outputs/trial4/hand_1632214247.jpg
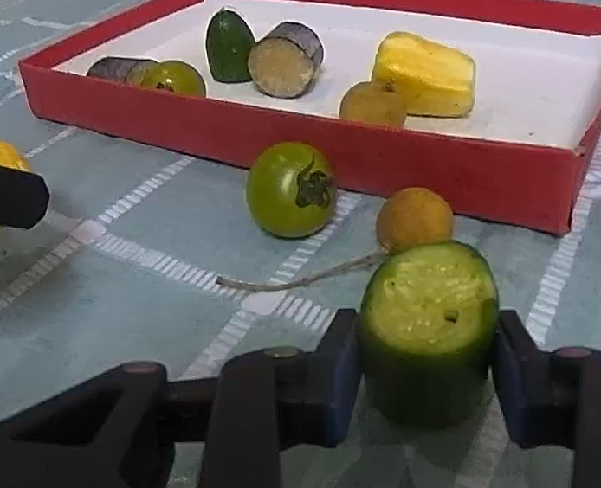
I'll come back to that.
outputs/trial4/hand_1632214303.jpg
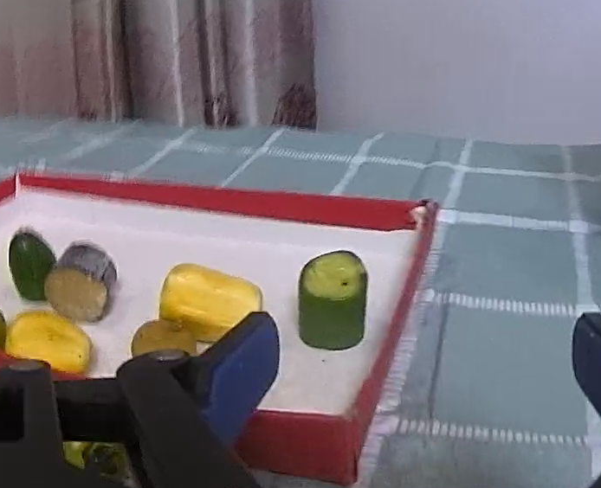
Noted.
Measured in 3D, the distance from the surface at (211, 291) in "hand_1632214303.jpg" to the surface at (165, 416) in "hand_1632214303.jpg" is 9 inches.
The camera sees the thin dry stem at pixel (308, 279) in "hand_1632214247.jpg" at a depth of 9 inches.
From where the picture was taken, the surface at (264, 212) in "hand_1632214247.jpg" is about 9 inches away.
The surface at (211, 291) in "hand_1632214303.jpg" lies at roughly 12 inches from the camera.
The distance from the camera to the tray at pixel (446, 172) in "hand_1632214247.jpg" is 9 inches.
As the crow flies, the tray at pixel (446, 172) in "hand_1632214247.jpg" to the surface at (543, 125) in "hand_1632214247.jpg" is 4 inches.
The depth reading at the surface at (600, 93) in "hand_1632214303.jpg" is 41 inches.
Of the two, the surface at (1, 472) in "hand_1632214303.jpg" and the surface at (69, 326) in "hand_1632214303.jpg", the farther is the surface at (69, 326) in "hand_1632214303.jpg".
